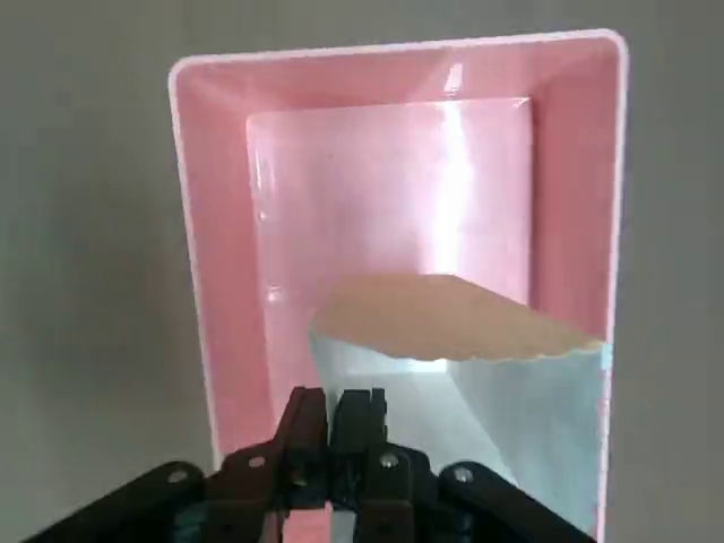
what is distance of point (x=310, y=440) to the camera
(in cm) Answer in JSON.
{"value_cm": 11.3}
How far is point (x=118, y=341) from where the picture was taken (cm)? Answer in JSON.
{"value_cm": 36.4}
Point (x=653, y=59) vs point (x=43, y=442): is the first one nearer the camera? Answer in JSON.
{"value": true}
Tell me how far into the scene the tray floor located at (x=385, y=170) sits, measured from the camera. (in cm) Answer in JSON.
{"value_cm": 33.2}
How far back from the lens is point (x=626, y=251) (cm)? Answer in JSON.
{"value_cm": 33.7}
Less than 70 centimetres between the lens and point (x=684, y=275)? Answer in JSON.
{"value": true}
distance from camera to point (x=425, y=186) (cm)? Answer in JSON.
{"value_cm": 33.3}
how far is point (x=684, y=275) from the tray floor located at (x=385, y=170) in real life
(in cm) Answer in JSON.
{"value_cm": 24.7}
